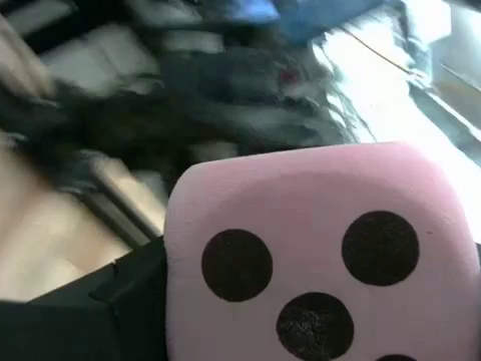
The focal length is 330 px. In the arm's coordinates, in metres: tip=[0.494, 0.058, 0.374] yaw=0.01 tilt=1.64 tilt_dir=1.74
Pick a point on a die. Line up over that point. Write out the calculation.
Die: pixel (322, 262)
Going straight down, the gripper lands: left of the picture
Offset right in the picture ≈ -0.005 m, after correcting for the viewing angle (in raw pixels, the point is right of the landing spot)
Offset up in the picture ≈ -0.034 m
Picture right, in the arm's axes = (cos(yaw), sin(yaw)) = (cos(0.01), sin(0.01)) = (1.000, 0.010)
Picture up, in the arm's axes = (-sin(yaw), cos(yaw)) = (-0.010, 1.000)
Move = offset right · picture right + offset up · picture up = -0.005 · (1.000, 0.010) + (-0.034) · (-0.010, 1.000) = (-0.005, -0.034) m
Goal = tip + move = (0.494, 0.058) + (-0.005, -0.034) = (0.489, 0.024) m
Distance to move = √((-0.005)² + (-0.034)²) = 0.034 m
Lined up before the move (within 0.02 m)? 0.034 ≥ 0.02, so no
